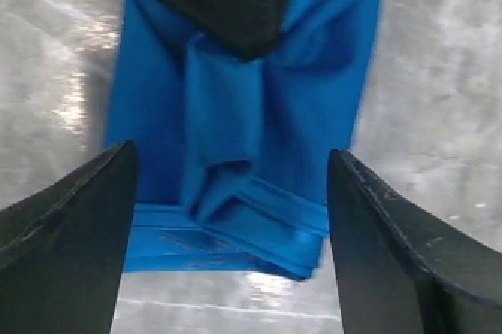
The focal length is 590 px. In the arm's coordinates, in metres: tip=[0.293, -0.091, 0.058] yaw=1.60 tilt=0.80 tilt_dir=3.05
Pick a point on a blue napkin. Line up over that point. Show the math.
Blue napkin: pixel (235, 137)
Where the gripper would land: (226, 147)
Error right in the picture ≈ 0.002 m
Error up in the picture ≈ 0.003 m
Picture right, in the arm's axes = (cos(yaw), sin(yaw)) = (cos(1.60), sin(1.60)) = (-0.029, 1.000)
Picture up, in the arm's axes = (-sin(yaw), cos(yaw)) = (-1.000, -0.029)
Move = error right × picture right + error up × picture up = 0.002 × (-0.029, 1.000) + 0.003 × (-1.000, -0.029) = (-0.003, 0.002) m
Target = tip + move = (0.293, -0.091) + (-0.003, 0.002) = (0.290, -0.089) m
Length of the move = √((-0.003)² + 0.002²) = 0.004 m
Lined up to begin with (within 0.02 m)? 0.004 < 0.02, so yes
